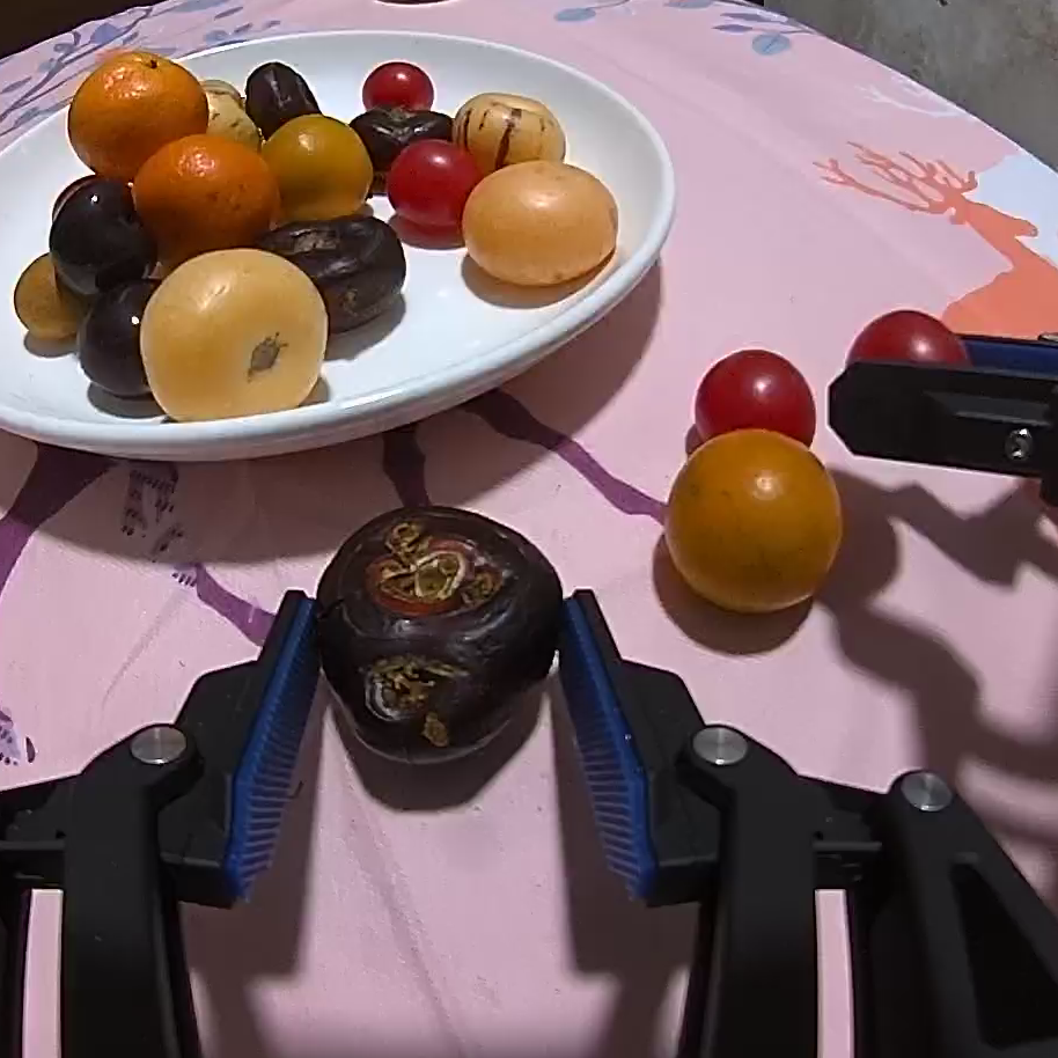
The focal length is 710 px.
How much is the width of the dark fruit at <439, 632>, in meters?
It's about 0.04 m across.
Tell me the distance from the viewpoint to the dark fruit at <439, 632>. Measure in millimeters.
Maybe 108 mm.
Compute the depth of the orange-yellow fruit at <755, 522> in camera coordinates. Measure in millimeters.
Maybe 122 mm.
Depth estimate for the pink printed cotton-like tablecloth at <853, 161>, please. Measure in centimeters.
28 cm or so.
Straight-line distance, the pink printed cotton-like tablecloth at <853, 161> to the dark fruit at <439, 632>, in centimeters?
31 cm or so.
